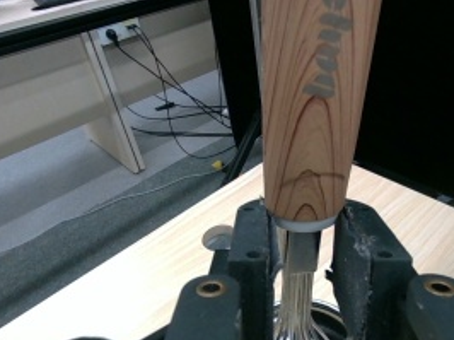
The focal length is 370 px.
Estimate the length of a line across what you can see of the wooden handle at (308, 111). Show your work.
Actual size ≈ 2.2 cm
Edge pixels: (263, 111), (360, 111)
Size in pixels = 360 - 263 = 97 px
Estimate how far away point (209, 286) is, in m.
0.07
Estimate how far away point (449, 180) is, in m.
1.09
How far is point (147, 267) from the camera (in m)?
0.47
